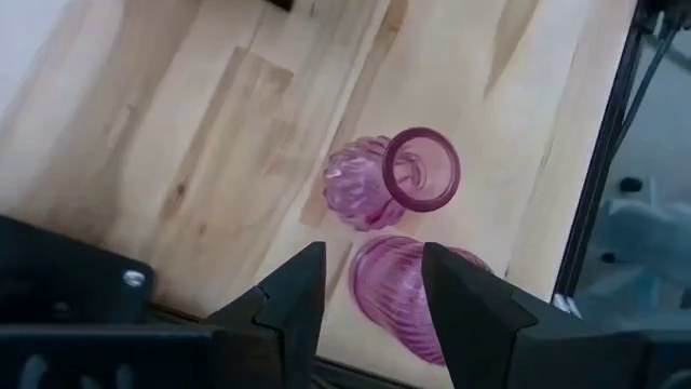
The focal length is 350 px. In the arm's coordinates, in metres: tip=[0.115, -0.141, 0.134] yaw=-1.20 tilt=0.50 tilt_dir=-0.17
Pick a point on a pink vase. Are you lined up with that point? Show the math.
Pink vase: at (390, 176)
Where the gripper would land: (307, 240)
Gap right in the image ≈ 0.017 m
Gap up in the image ≈ 0.031 m
Image right, in the arm's axes = (cos(yaw), sin(yaw)) = (cos(-1.20), sin(-1.20)) = (0.362, -0.932)
Image up, in the arm's axes = (-sin(yaw), cos(yaw)) = (0.932, 0.362)
Move = gap right × image right + gap up × image up = 0.017 × (0.362, -0.932) + 0.031 × (0.932, 0.362) = (0.035, -0.005) m
New position = tip + move = (0.115, -0.141) + (0.035, -0.005) = (0.150, -0.146) m
Length of the move = √(0.035² + (-0.005)²) = 0.035 m
Lined up (within 0.02 m)? 0.035 ≥ 0.02, so no
